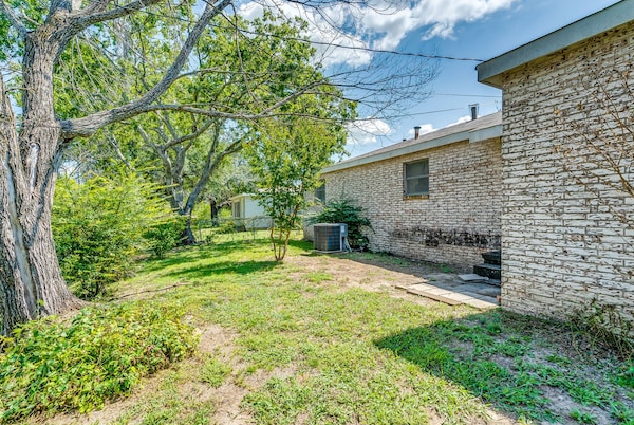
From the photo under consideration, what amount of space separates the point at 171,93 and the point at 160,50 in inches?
131

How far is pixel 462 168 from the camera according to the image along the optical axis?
7227 mm

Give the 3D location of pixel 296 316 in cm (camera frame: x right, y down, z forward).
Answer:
(-29, 145, 407)

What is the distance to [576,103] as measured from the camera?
344cm

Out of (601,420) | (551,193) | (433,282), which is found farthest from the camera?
(433,282)

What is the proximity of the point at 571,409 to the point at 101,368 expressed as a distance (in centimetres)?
369

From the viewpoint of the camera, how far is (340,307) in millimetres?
4377

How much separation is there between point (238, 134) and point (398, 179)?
8.32m

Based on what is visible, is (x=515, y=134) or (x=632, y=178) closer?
(x=632, y=178)

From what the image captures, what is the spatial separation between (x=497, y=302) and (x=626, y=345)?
1539 millimetres

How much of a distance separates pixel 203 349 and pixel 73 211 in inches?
149

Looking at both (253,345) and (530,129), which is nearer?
(253,345)

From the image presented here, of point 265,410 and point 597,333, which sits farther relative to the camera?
point 597,333

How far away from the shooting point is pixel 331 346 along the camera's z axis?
3.14 meters

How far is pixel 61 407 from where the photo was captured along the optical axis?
7.54ft

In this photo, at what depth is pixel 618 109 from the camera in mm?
3108

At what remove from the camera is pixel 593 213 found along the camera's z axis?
3300mm

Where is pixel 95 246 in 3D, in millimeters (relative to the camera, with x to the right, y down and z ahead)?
(-3872, 606, 5144)

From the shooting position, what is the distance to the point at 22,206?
338 centimetres

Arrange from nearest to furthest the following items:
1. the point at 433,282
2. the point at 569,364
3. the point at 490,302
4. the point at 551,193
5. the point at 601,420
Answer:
the point at 601,420 → the point at 569,364 → the point at 551,193 → the point at 490,302 → the point at 433,282

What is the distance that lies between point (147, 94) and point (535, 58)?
210 inches

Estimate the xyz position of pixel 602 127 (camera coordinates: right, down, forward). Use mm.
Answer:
(3110, -922, 3217)

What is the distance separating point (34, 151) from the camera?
3.57 metres
